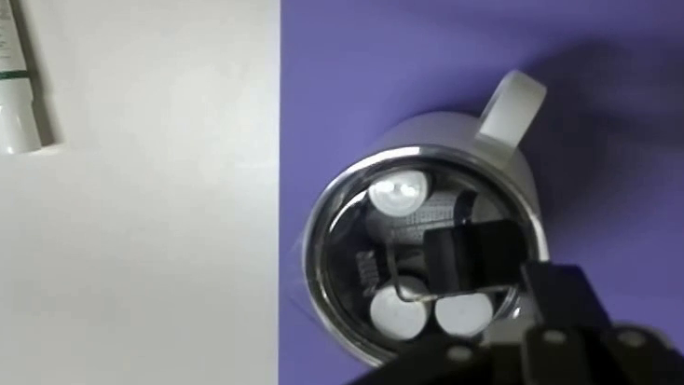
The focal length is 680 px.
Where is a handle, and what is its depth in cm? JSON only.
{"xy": [517, 97], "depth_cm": 23.5}
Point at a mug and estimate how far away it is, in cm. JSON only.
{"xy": [451, 148], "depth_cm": 22.3}
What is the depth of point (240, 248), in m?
0.349
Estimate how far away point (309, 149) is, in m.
0.328
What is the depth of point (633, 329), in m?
0.130
